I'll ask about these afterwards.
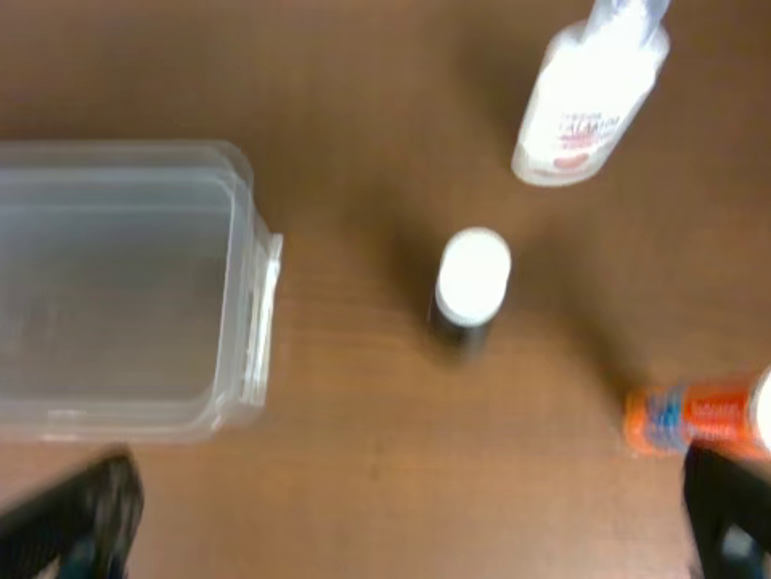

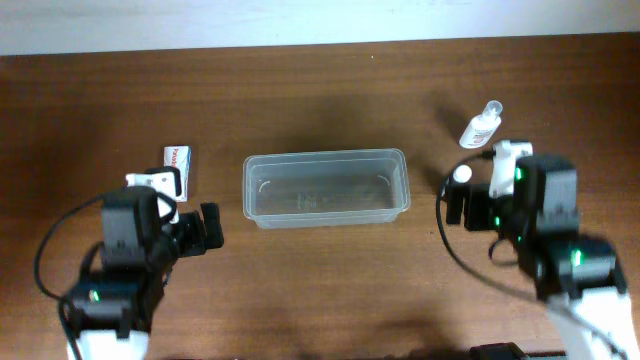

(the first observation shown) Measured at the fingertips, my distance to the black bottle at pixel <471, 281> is 14.0 cm.
